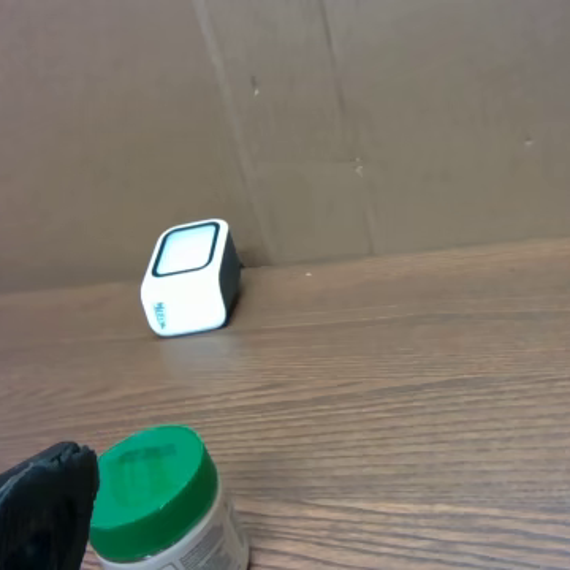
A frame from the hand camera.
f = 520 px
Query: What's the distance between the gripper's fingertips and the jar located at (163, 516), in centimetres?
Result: 18.0
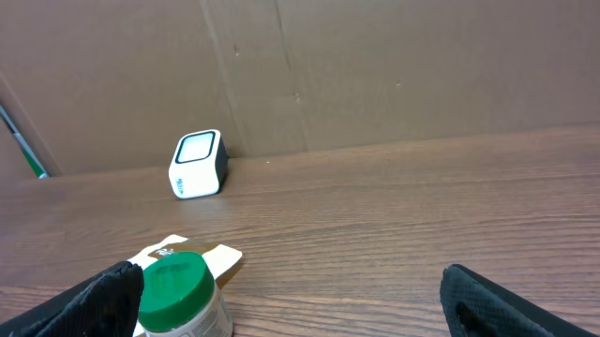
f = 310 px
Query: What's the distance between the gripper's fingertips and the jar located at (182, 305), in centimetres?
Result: 18.0
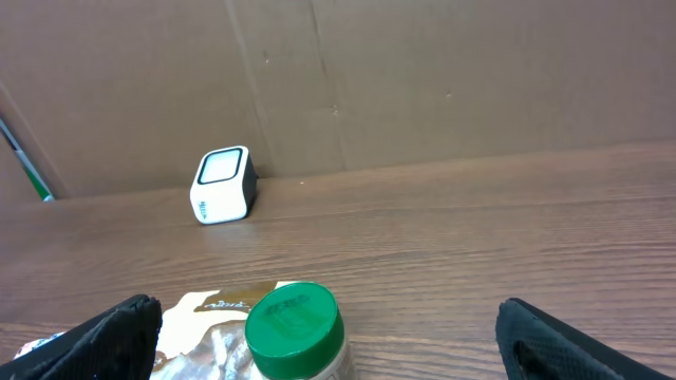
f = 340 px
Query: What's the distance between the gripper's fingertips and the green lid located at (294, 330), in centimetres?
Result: 14.0
